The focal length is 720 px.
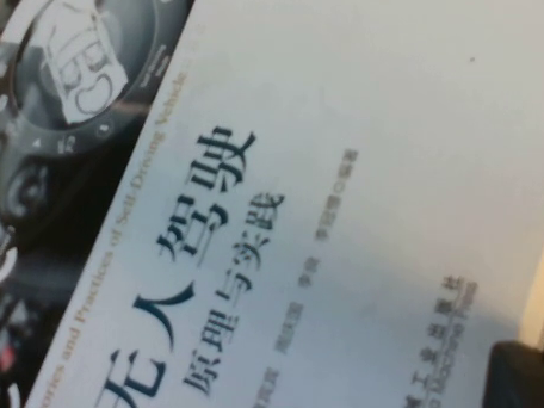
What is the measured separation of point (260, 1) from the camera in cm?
18.9

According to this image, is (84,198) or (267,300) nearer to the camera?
(267,300)

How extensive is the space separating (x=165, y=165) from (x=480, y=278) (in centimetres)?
8.6

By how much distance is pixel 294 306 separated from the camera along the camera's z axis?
15.5 cm

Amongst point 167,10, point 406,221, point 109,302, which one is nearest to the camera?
point 406,221

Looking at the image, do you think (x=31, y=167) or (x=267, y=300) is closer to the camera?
(x=267, y=300)

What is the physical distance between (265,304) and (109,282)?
48mm

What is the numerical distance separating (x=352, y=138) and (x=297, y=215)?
0.021 meters

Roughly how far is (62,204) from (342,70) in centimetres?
9.0

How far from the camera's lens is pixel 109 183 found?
0.647 feet

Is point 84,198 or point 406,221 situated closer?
point 406,221

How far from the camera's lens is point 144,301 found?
0.177 m

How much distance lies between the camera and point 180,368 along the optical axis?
165 millimetres

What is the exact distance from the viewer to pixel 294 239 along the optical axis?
0.160 metres

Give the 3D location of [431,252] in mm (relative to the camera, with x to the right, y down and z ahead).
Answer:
(32, 10, 147)

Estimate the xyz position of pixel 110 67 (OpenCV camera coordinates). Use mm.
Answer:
(-48, -40, 213)

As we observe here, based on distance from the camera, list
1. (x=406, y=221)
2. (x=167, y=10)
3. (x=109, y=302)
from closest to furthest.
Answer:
(x=406, y=221) < (x=109, y=302) < (x=167, y=10)

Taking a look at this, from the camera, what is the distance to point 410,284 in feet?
0.479

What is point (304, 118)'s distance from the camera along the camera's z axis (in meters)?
0.169

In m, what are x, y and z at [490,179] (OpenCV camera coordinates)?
(0.044, -0.005, 0.147)

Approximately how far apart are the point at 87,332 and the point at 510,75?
0.381 ft

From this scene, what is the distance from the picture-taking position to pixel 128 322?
0.177 m
